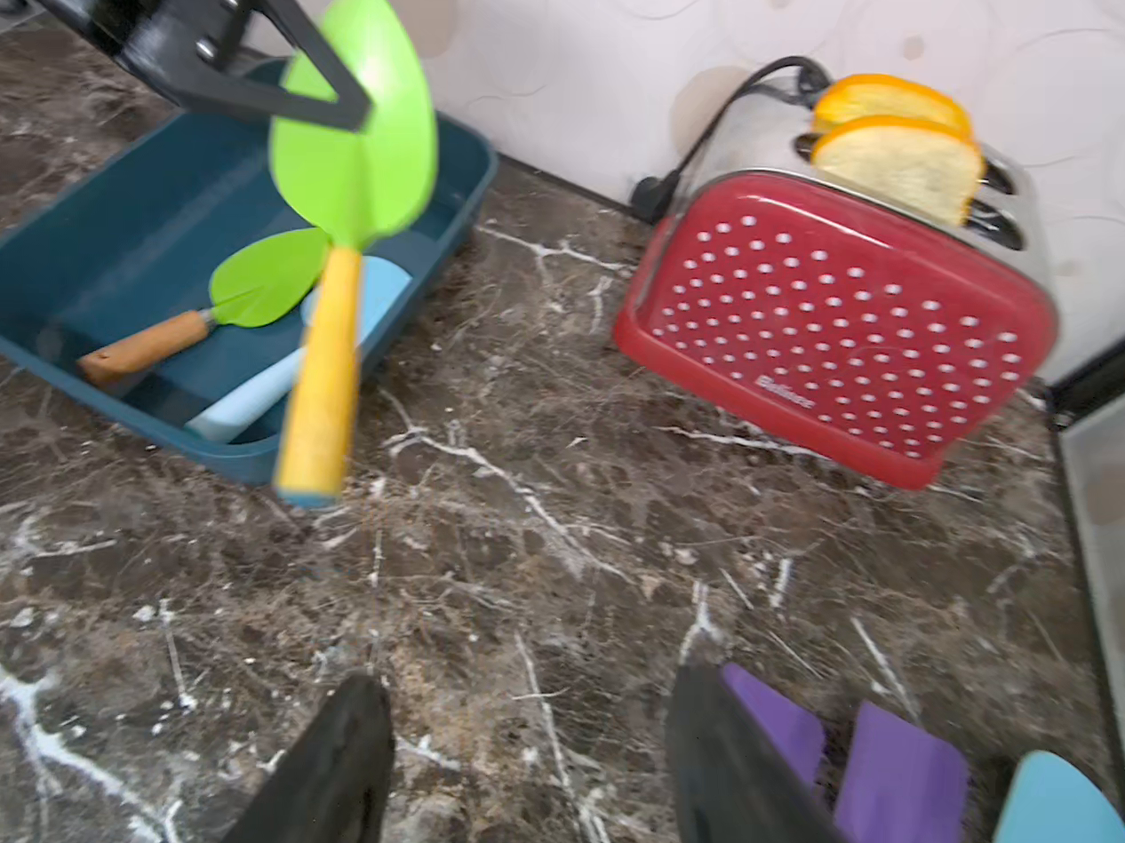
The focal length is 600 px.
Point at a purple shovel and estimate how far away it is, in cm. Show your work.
Position in the image: (903, 786)
Opposite edges: (842, 788), (961, 818)
Size in pixels = √((961 - 842)² + (818 - 788)²) = 123 px
Real size ≈ 7.1 cm
Depth = focal length · real size / size in pixels = 600 · 7.1 / 123 = 34.6 cm
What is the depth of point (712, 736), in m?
0.078
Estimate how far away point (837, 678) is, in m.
0.399
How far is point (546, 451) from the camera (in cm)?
45.7
